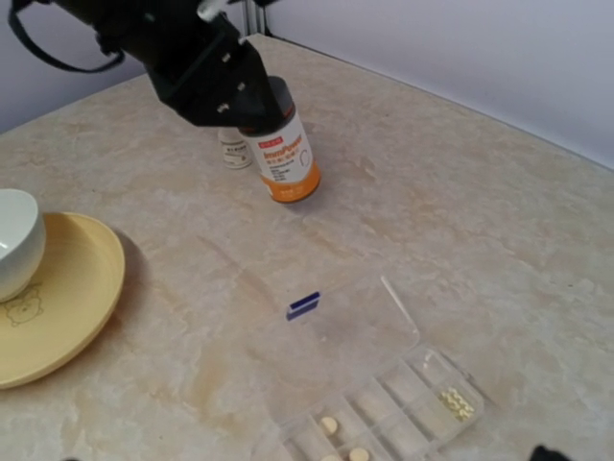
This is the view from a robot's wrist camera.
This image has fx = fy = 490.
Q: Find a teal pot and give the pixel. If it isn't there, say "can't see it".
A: can't see it
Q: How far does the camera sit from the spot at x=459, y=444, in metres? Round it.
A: 0.30
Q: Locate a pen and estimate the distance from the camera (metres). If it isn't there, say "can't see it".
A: can't see it
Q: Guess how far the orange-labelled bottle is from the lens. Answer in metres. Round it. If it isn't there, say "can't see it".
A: 0.41
